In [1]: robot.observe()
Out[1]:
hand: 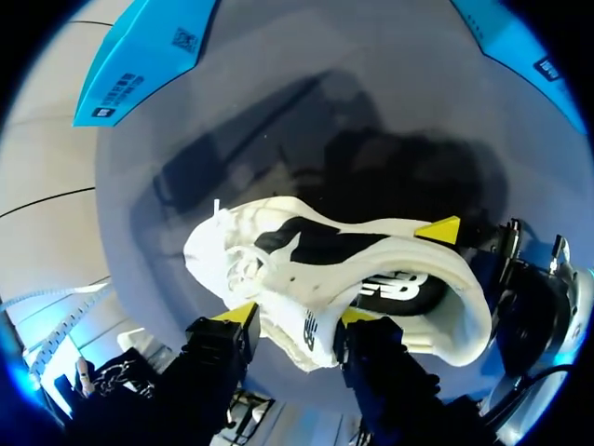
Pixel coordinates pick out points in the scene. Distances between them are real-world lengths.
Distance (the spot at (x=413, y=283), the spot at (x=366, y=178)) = 0.104 m
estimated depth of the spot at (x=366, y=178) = 0.173 m
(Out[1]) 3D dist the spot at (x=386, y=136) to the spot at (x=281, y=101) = 0.113 m
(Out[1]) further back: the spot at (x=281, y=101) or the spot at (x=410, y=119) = the spot at (x=281, y=101)
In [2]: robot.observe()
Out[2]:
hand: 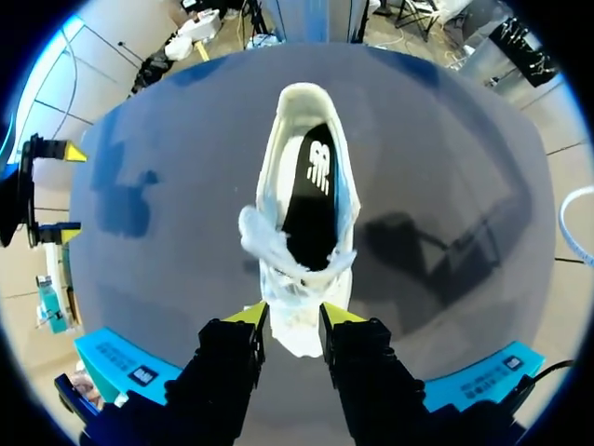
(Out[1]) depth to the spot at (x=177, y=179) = 0.246 m
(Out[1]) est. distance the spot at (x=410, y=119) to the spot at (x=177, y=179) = 0.302 m
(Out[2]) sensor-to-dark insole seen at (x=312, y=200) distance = 0.212 m
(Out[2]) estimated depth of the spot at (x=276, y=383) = 0.243 m
